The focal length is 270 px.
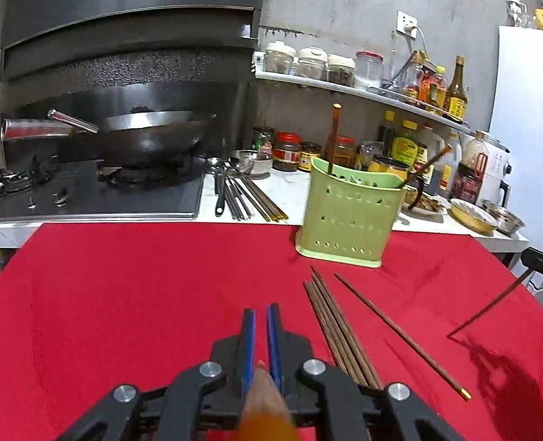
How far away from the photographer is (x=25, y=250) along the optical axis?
30.7 centimetres

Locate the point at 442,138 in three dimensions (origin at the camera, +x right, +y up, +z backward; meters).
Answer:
(0.624, 0.315, -0.827)

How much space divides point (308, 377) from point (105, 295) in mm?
293

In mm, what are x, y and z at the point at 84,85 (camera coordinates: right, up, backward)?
(-577, 450, -636)

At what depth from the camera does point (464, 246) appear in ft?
1.718

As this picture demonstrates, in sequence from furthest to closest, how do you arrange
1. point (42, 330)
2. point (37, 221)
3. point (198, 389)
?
point (37, 221) > point (42, 330) > point (198, 389)

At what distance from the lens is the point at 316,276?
0.362 m

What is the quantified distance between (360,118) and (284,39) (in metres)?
0.361

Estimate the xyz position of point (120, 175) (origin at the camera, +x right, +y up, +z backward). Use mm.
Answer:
(-357, 116, -575)

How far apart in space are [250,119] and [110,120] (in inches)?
16.42

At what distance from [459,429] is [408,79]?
3.008ft

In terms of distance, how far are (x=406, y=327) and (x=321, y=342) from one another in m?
0.120

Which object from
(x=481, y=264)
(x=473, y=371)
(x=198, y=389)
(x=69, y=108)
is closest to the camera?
(x=198, y=389)

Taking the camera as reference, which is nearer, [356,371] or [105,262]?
[356,371]

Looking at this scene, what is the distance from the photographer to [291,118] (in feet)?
2.704

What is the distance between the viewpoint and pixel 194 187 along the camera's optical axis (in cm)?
58.9

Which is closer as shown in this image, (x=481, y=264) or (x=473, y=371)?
(x=473, y=371)

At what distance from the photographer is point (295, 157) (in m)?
0.815

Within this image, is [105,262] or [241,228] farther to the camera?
[241,228]

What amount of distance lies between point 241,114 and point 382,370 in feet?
2.508

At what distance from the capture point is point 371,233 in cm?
38.1

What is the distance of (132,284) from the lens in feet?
0.968

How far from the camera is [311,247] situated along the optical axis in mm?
403
